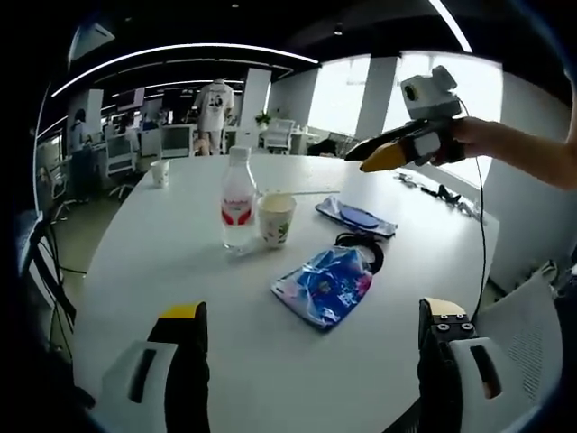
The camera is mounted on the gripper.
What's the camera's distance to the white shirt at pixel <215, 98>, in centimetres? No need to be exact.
It's 187 centimetres away.
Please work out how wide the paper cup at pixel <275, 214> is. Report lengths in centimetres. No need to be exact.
Around 5 centimetres across.
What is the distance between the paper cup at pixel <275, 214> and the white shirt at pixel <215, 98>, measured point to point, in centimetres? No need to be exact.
I'd say 251 centimetres.
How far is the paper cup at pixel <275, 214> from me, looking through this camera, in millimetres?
298 millimetres from the camera.
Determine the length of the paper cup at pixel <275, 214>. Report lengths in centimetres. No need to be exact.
I'd put the paper cup at pixel <275, 214> at 10 centimetres.
